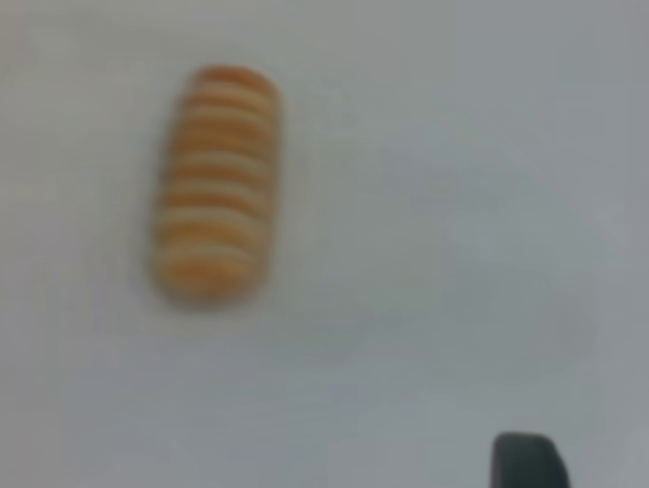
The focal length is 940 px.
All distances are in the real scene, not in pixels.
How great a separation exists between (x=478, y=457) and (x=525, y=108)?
234 millimetres

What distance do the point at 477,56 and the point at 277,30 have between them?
131 mm

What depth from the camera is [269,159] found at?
0.514 m

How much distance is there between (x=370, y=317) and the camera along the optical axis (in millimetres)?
511

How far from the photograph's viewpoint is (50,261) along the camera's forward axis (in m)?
0.509

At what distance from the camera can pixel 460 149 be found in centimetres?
57.5

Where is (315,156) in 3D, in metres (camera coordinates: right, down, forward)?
(-0.005, -0.052, 0.562)

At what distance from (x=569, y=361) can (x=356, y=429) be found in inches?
4.92

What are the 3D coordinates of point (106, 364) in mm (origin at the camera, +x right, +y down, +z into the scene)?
(-110, 61, 482)

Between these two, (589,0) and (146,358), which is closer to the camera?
(146,358)

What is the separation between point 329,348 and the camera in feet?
1.638

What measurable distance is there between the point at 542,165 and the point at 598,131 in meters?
0.049

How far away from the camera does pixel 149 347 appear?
489 mm

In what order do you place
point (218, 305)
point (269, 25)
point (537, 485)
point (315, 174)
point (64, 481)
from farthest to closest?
1. point (269, 25)
2. point (315, 174)
3. point (218, 305)
4. point (64, 481)
5. point (537, 485)

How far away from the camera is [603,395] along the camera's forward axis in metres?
0.502

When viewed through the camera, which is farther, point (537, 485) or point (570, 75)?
point (570, 75)

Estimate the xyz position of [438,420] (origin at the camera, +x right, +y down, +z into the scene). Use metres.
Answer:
(0.059, 0.091, 0.485)

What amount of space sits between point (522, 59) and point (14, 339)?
0.359m

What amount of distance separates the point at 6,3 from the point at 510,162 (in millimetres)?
325

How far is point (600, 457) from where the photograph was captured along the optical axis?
48.5cm

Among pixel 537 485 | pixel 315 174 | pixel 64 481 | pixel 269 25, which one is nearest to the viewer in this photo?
pixel 537 485

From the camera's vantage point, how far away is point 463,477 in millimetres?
472
